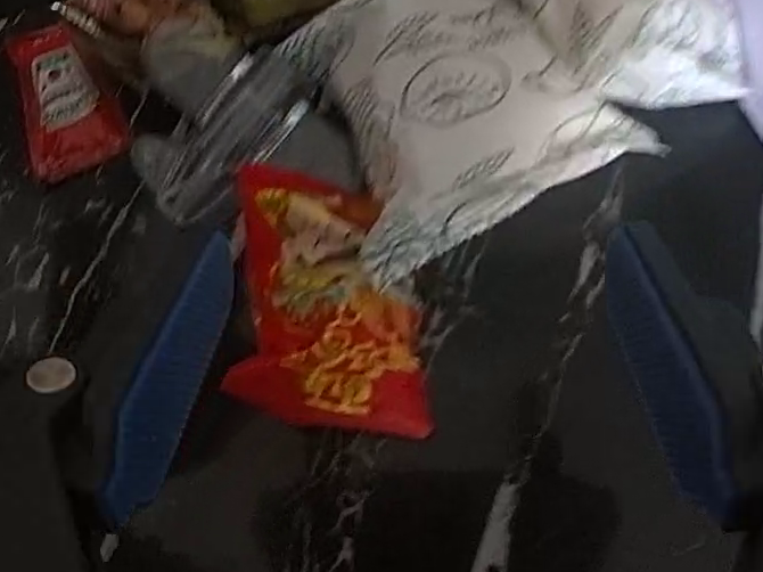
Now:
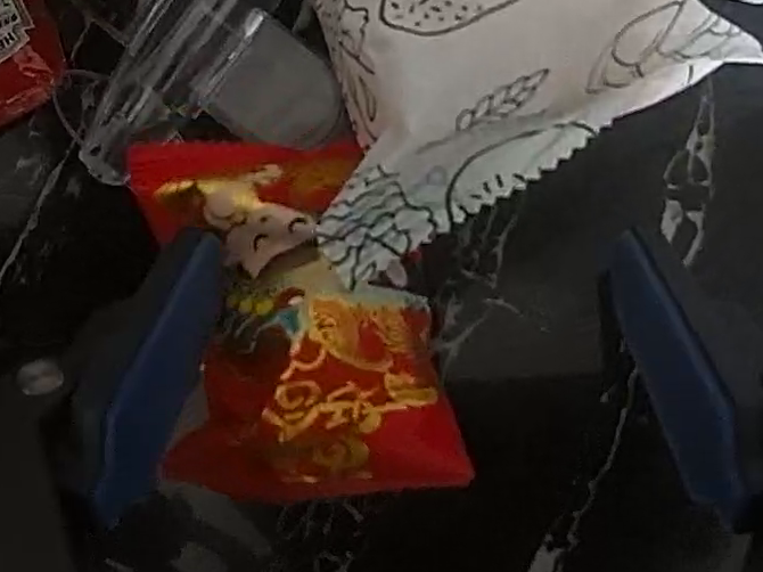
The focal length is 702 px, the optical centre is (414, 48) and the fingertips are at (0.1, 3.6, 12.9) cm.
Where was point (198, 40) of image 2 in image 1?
[254, 121]
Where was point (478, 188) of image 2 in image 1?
[462, 227]
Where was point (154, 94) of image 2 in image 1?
[219, 158]
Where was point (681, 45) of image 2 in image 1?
[598, 136]
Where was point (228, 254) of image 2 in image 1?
[294, 248]
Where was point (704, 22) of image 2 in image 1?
[614, 121]
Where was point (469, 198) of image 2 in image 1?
[456, 234]
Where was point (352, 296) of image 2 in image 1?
[381, 288]
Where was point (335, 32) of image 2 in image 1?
[363, 121]
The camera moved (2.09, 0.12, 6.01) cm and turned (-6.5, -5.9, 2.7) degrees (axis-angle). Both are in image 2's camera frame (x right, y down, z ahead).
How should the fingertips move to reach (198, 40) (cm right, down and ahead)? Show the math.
Match in image 1: (254, 121)
Lens distortion: small
Corrected for the turn = (254, 121) rotated by (6.5, 5.9, -2.7) degrees = (331, 46)
Parallax in x = 331 - 198 = 133 px
Pixels from centre = 331 - 414 = -83 px
Depth = (focal length × move right - pixels from centre × move ahead) / parallax = (702 × 2.09 - (-83) × 6.01) / 133 = (1467.18 - (-498.83)) / 133 = 1966.01 / 133 = 14.8 cm
Right of the camera = (x - centre x) × depth / focal length = (198 - 414) × 14.8 / 702 = -4.6 cm
Down from the camera = (y - centre y) × depth / focal length = (40 - 48) × 14.8 / 702 = -0.2 cm
Offset = (right, down, depth) - fingertips = (-4.6, -0.2, 14.8) - (0.1, 3.6, 12.9) = (-4.7, -3.8, 1.9) cm
Is that point where the fingertips would close? no
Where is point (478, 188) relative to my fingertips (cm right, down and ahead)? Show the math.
Match in image 1: (462, 227)
Lens distortion: small
Corrected for the turn = (462, 227) rotated by (6.5, 5.9, -2.7) degrees = (540, 142)
Parallax in x = 540 - 478 = 62 px
Pixels from centre = 540 - 414 = 126 px
Depth = (focal length × move right - pixels from centre × move ahead) / parallax = (702 × 2.09 - 126 × 6.01) / 62 = (1467.18 - 757.26) / 62 = 709.92 / 62 = 11.5 cm
Right of the camera = (x - centre x) × depth / focal length = (478 - 414) × 11.5 / 702 = 1.0 cm
Down from the camera = (y - centre y) × depth / focal length = (188 - 48) × 11.5 / 702 = 2.3 cm
Offset = (right, down, depth) - fingertips = (1.0, 2.3, 11.5) - (0.1, 3.6, 12.9) = (0.9, -1.3, -1.4) cm
Is that point where the fingertips would close? maybe
